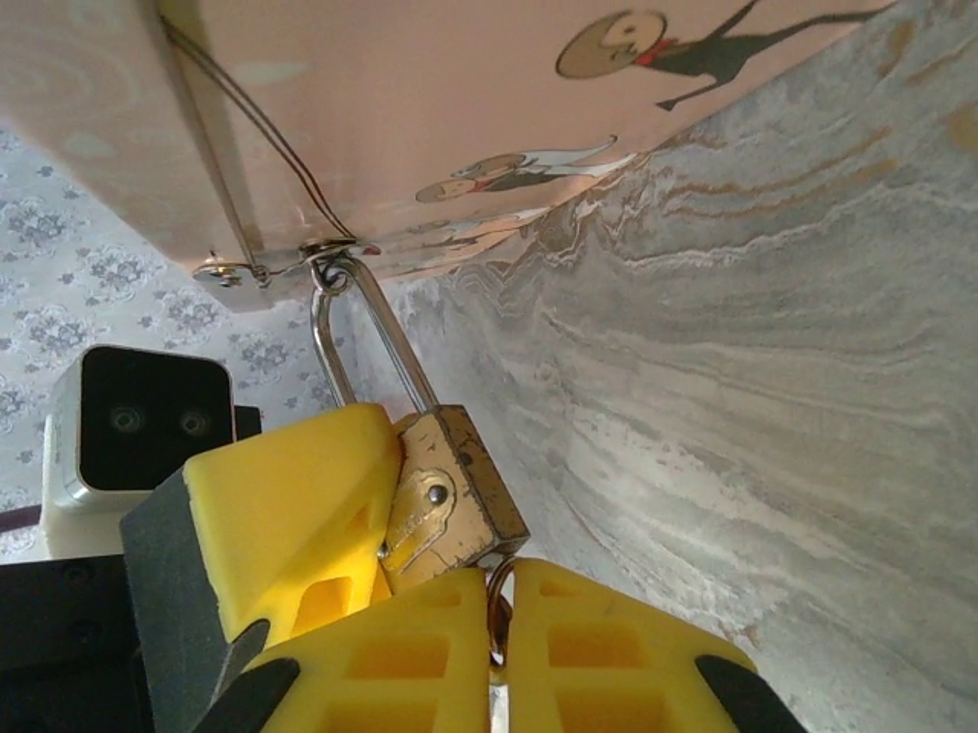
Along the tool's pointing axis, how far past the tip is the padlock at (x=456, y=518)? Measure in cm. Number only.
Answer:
0.6
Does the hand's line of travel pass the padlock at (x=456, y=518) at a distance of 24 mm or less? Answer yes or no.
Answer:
yes
